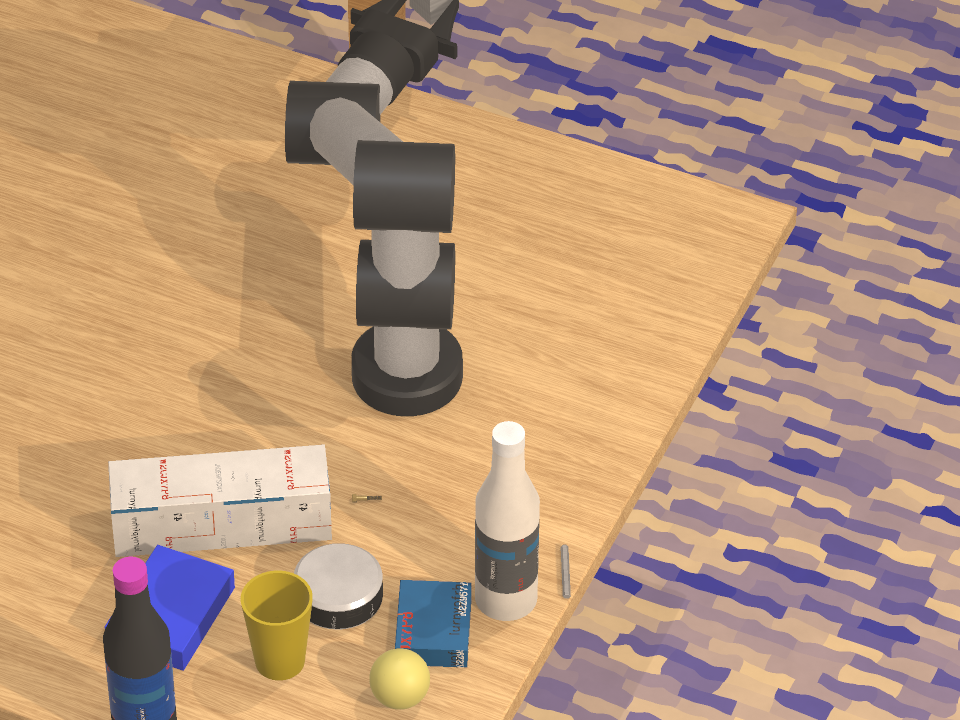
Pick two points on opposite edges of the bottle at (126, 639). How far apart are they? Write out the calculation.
True span: about 6.0 cm
Opposite edges: (103, 642), (169, 636)
Span in the image = sqrt((169 - 103)^2 + (642 - 636)^2) = 66 px
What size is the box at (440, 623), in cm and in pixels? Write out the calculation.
True span: about 6.8 cm
Opposite edges: (397, 621), (469, 625)
Span in the image = sqrt((469 - 397)^2 + (625 - 621)^2) = 72 px
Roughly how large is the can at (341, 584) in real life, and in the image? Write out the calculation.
True span: about 7.0 cm
Opposite edges: (313, 594), (381, 572)
Span in the image = sqrt((381 - 313)^2 + (594 - 572)^2) = 71 px
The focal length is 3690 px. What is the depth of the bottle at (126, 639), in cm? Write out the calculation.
Distance = focal length * true span / span in the image = 3690 * 6.0 / 66 = 335.5 cm
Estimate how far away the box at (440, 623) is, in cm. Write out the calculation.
Distance = focal length * true span / span in the image = 3690 * 6.8 / 72 = 348.5 cm
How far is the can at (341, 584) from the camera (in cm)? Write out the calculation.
Distance = focal length * true span / span in the image = 3690 * 7.0 / 71 = 363.8 cm
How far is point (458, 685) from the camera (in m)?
3.466
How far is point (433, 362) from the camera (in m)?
3.699
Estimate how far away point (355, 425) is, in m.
3.697
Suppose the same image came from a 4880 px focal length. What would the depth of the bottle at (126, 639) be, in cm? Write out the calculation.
Distance = focal length * true span / span in the image = 4880 * 6.0 / 66 = 443.6 cm
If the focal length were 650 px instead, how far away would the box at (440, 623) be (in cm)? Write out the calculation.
Distance = focal length * true span / span in the image = 650 * 6.8 / 72 = 61.4 cm
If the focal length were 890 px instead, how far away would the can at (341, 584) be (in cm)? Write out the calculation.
Distance = focal length * true span / span in the image = 890 * 7.0 / 71 = 87.7 cm
